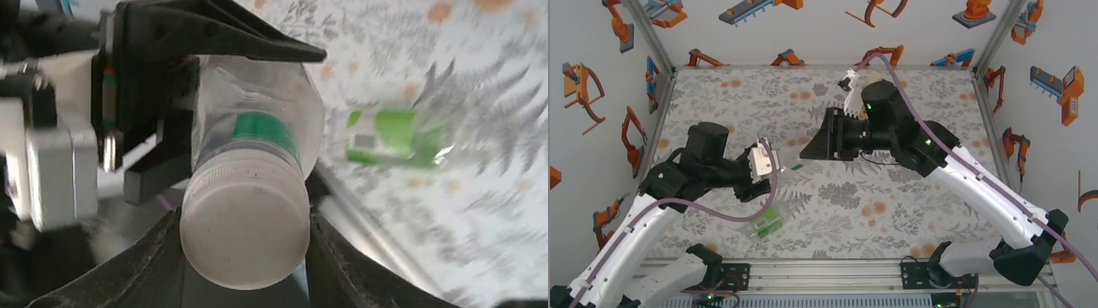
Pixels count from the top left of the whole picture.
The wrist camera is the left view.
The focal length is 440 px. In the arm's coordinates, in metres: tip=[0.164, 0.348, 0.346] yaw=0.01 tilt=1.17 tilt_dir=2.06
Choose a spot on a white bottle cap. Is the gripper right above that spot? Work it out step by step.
White bottle cap: at (245, 228)
Where the gripper would land: (540, 211)
Gap right in the image: about 0.014 m, after correcting for the viewing angle (in raw pixels, the point is left of the landing spot)
Gap up in the image: about -0.001 m
Image right, in the arm's axes = (cos(yaw), sin(yaw)) = (cos(0.01), sin(0.01)) = (1.000, 0.010)
Image up, in the arm's axes = (-sin(yaw), cos(yaw)) = (-0.010, 1.000)
Move = gap right * image right + gap up * image up = 0.014 * (1.000, 0.010) + (-0.001) * (-0.010, 1.000) = (0.014, -0.001) m
Goal = tip + move = (0.164, 0.348) + (0.014, -0.001) = (0.178, 0.347) m
Distance to move = sqrt(0.014^2 + (-0.001)^2) = 0.014 m
Lined up (within 0.02 m)? 0.014 < 0.02, so yes
